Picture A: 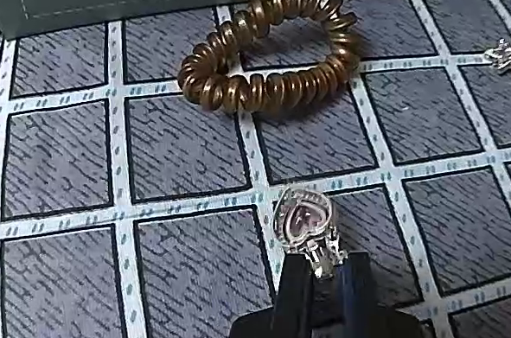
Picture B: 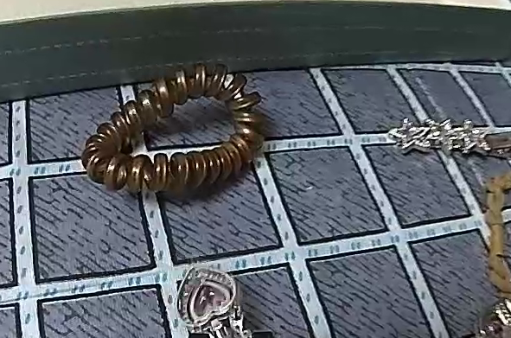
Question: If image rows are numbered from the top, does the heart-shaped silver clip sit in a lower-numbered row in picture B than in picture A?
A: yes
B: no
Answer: B

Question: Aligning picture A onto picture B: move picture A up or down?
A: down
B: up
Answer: A

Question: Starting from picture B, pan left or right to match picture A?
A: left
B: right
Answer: A

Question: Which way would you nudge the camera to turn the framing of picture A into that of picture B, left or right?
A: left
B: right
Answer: B

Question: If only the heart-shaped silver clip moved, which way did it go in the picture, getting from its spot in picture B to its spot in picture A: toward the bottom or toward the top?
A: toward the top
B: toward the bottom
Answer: A

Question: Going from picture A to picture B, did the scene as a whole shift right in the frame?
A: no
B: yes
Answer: A

